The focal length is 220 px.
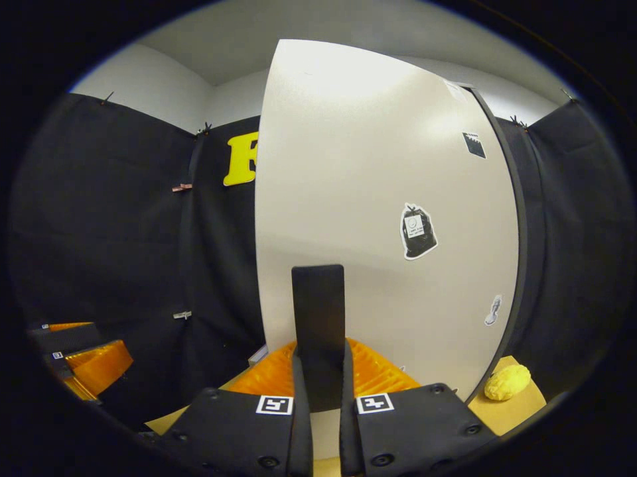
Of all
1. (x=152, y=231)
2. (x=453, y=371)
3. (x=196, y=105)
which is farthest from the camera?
(x=196, y=105)

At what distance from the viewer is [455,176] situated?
0.453 ft

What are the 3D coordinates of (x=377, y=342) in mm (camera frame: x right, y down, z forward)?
(44, 87, 135)

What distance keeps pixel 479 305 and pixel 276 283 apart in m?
0.164

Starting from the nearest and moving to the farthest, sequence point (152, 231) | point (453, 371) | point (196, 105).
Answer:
point (453, 371) < point (152, 231) < point (196, 105)

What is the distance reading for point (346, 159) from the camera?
0.147 metres

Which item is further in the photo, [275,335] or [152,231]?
[152,231]

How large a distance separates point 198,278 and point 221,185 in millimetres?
477

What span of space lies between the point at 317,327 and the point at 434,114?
21.5 centimetres

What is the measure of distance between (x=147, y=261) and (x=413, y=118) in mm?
1082

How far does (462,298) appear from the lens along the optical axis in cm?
13.4

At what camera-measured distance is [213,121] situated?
92.5 centimetres

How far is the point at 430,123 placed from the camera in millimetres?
140

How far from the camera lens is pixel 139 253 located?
0.707 m

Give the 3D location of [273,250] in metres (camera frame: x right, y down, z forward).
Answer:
(-0.031, 0.010, 0.145)

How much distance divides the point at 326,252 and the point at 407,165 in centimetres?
9.6

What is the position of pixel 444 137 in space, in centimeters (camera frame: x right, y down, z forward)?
(10.7, -9.9, 13.9)

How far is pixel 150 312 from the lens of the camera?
72.7 centimetres

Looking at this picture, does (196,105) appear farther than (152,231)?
Yes

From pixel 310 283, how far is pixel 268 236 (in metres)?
0.050

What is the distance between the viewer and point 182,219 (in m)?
0.834

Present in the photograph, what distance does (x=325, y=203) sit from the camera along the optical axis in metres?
0.146

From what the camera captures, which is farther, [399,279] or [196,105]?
[196,105]
